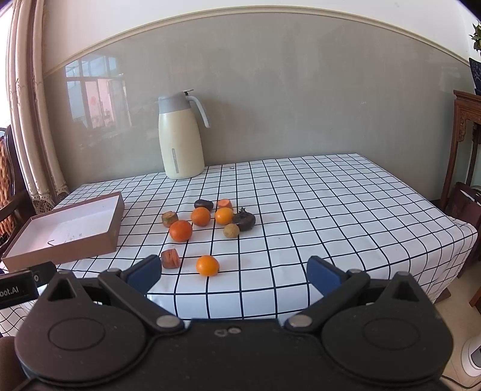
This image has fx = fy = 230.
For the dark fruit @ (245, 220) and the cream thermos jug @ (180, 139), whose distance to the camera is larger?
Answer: cream thermos jug
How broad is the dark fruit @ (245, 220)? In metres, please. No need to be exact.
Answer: 0.04
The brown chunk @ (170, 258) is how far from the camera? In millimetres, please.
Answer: 326
